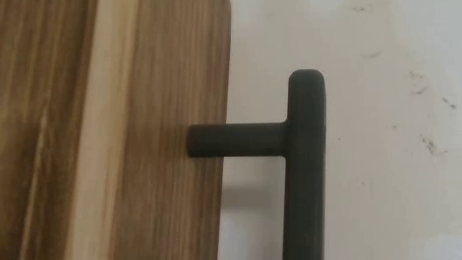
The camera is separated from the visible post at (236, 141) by 0.21 m.
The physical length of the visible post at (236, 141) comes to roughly 0.04 m.
